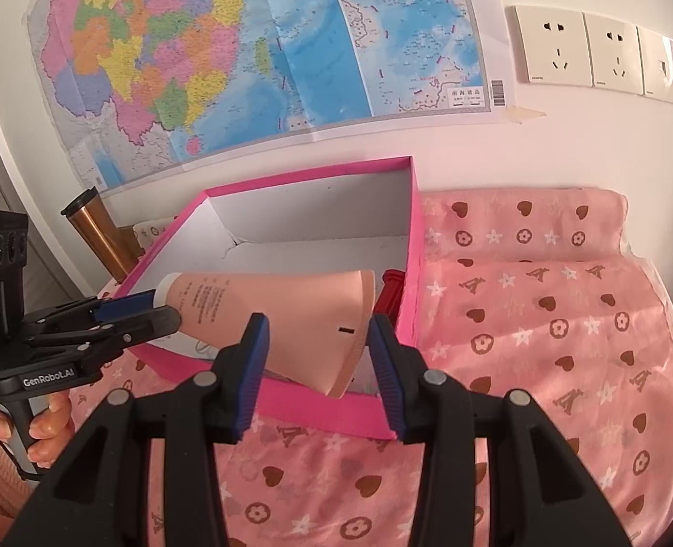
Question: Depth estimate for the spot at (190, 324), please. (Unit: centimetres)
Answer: Looks like 16.7cm.

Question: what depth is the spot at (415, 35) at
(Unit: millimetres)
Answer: About 217mm from the camera.

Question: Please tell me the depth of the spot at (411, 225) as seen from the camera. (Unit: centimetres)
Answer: That's 20.7cm.

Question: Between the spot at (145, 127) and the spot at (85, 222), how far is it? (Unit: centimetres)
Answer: approx 20.8cm

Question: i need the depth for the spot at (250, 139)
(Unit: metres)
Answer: Approximately 0.358m.

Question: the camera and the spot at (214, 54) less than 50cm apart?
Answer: Yes

